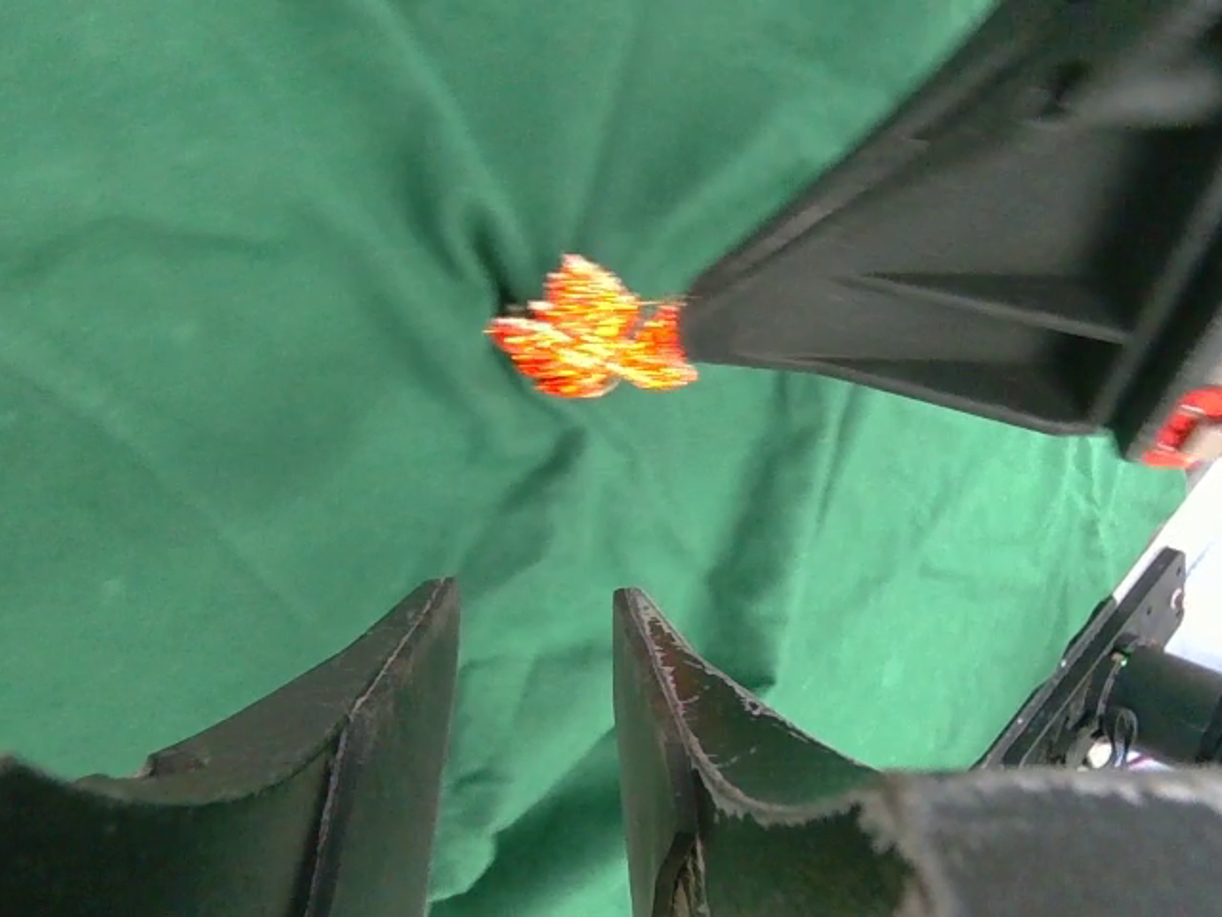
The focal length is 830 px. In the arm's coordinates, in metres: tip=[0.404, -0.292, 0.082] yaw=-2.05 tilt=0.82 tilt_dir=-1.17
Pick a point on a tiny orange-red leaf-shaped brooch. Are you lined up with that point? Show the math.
Tiny orange-red leaf-shaped brooch: at (590, 339)
Spot straight below the gripper: (390, 507)
Error right in the image ≈ 0.035 m
Error up in the image ≈ 0.042 m
Image right, in the arm's axes = (cos(yaw), sin(yaw)) = (cos(-2.05), sin(-2.05)) = (-0.461, -0.887)
Image up, in the arm's axes = (-sin(yaw), cos(yaw)) = (0.887, -0.461)
Move = error right * image right + error up * image up = 0.035 * (-0.461, -0.887) + 0.042 * (0.887, -0.461) = (0.021, -0.050) m
Goal = tip + move = (0.404, -0.292) + (0.021, -0.050) = (0.425, -0.342) m
Distance to move = sqrt(0.021^2 + (-0.050)^2) = 0.054 m
Lined up (within 0.02 m)? 0.054 >= 0.02, so no
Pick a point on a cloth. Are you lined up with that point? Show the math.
Cloth: at (157, 228)
Spot straight below the gripper: (390, 507)
Error right in the image ≈ -0.046 m
Error up in the image ≈ 0.064 m
Image right, in the arm's axes = (cos(yaw), sin(yaw)) = (cos(-2.05), sin(-2.05)) = (-0.461, -0.887)
Image up, in the arm's axes = (-sin(yaw), cos(yaw)) = (0.887, -0.461)
Move = error right * image right + error up * image up = -0.046 * (-0.461, -0.887) + 0.064 * (0.887, -0.461) = (0.078, 0.011) m
Goal = tip + move = (0.404, -0.292) + (0.078, 0.011) = (0.482, -0.281) m
Distance to move = sqrt(0.078^2 + 0.011^2) = 0.079 m
Lined up (within 0.02 m)? 0.079 >= 0.02, so no
